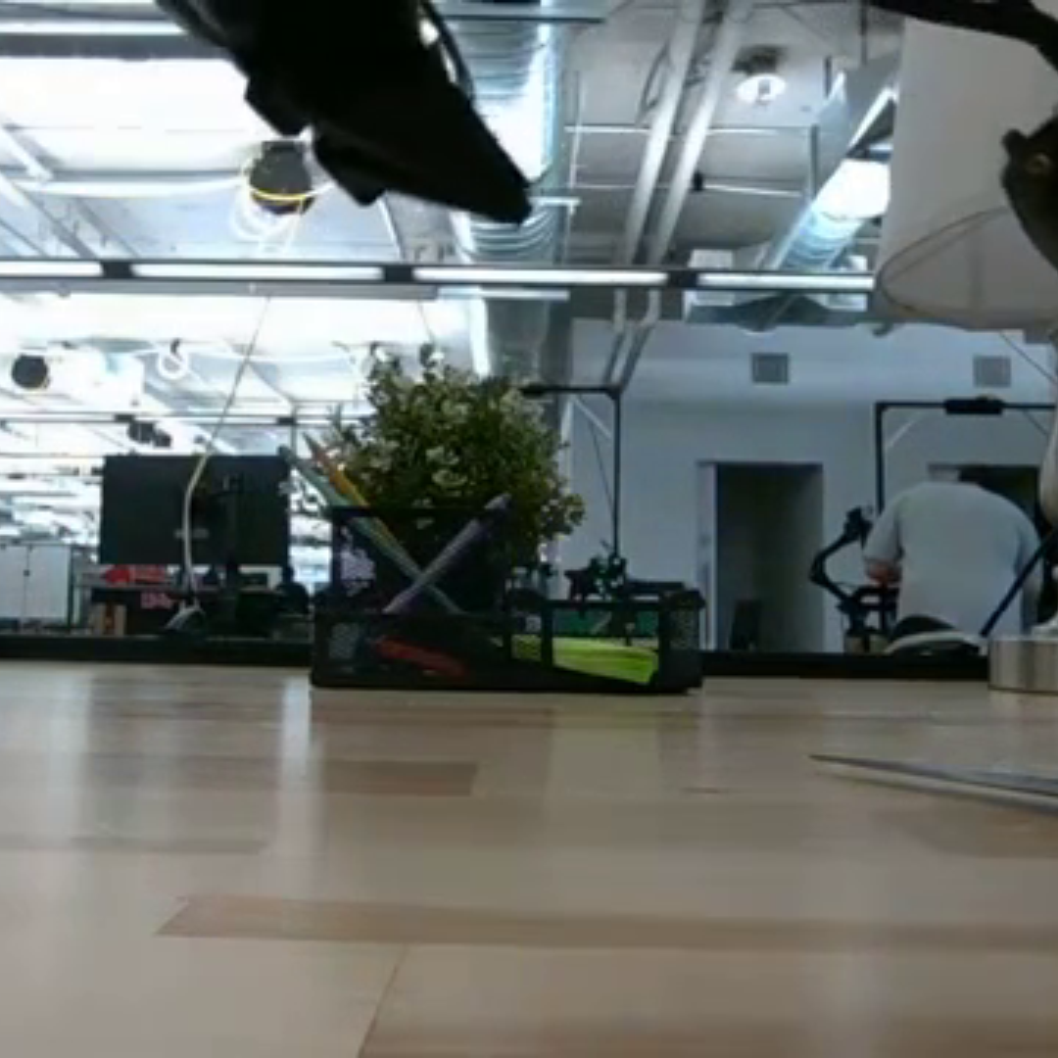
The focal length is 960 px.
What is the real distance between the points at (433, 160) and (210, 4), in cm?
7.9
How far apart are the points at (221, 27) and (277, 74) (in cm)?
2.5
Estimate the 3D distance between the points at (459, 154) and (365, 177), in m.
0.068
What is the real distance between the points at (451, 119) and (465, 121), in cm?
0.5
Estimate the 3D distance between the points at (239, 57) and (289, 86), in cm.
3.8
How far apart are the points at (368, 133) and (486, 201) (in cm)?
5.4
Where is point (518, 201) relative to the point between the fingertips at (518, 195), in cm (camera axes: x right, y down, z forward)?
0.0, -0.3, 1.3
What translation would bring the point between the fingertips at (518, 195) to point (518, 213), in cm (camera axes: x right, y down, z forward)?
0.0, 0.1, 1.4
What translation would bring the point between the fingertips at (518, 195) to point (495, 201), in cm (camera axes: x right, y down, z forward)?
-0.8, -0.3, 1.4
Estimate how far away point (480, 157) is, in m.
0.303
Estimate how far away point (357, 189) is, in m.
0.396
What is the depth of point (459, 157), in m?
0.303
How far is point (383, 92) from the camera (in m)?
0.299
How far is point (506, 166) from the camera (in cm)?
30.5
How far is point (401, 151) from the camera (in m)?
0.300
